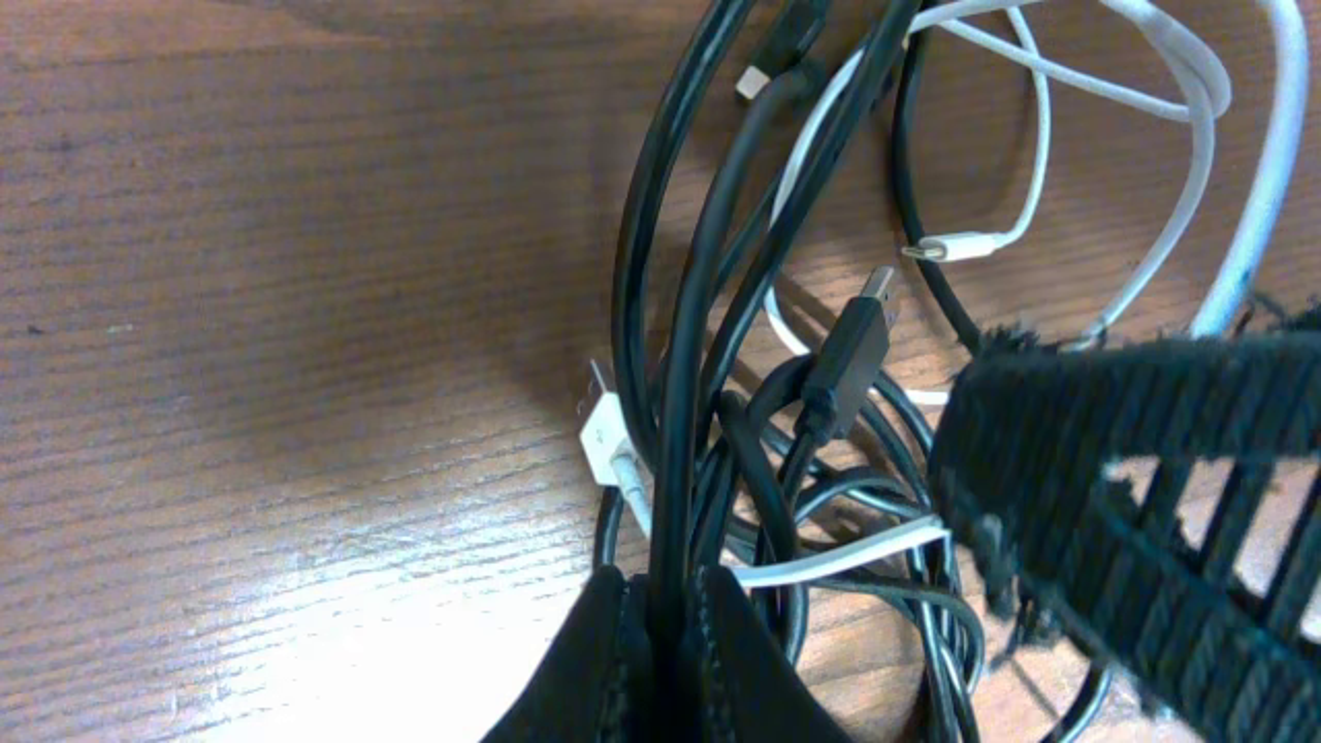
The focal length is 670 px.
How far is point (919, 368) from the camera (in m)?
0.186
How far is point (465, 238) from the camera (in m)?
0.149
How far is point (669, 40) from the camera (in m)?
0.163
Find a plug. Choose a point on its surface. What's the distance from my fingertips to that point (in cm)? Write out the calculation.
Where the fingertips would meet: at (659, 608), depth ~ 9.5 cm
Plug: at (841, 378), depth ~ 12.9 cm
Ahead = object depth - fingertip depth = 12.9 - 9.5 = 3.4 cm
Right of the fingertips ~ 3.5 cm
Down from the fingertips ~ -3.2 cm
Distance = sqrt(ahead**2 + right**2 + down**2) = sqrt(3.4**2 + 3.5**2 + (-3.2)**2) = 5.8 cm
